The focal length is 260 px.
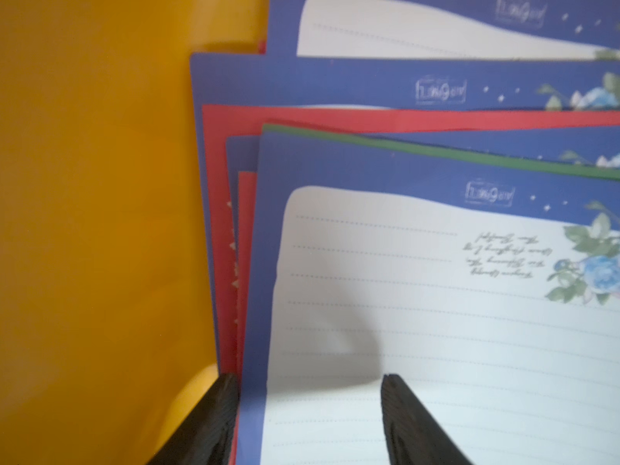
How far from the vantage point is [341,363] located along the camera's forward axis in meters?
0.102

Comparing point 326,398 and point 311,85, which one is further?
point 326,398

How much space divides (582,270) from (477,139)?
0.061 m

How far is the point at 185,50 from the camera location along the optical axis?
8.0cm

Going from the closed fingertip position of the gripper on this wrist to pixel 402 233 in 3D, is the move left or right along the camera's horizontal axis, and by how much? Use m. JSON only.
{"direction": "right", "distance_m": 0.034}

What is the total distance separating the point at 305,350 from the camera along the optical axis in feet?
0.331

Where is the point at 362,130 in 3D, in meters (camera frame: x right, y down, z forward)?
(0.017, -0.030, 0.084)

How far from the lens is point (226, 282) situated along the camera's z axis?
0.095 metres

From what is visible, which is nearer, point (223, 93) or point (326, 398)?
point (223, 93)

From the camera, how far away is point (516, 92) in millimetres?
83

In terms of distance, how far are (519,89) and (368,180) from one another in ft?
0.174

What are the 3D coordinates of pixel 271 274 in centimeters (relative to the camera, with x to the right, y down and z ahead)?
(-1.4, 1.4, 9.4)

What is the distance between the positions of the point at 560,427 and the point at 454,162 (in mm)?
117

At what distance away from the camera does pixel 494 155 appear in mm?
86

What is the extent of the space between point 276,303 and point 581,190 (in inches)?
4.36

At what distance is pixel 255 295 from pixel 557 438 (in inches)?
5.51

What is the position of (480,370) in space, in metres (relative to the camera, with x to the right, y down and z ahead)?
(0.067, 0.051, 0.103)

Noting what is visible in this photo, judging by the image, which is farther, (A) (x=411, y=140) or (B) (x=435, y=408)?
(B) (x=435, y=408)

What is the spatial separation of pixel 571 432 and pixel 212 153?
0.584 ft

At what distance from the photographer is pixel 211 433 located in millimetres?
71

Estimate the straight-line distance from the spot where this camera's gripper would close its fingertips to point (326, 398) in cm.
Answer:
1.8

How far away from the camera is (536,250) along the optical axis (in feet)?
0.305

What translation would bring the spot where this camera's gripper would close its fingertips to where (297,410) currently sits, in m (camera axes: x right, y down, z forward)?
(-0.004, 0.017, 0.011)

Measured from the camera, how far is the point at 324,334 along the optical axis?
0.328 feet

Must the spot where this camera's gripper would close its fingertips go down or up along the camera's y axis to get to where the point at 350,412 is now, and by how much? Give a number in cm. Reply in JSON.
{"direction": "down", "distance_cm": 1.8}
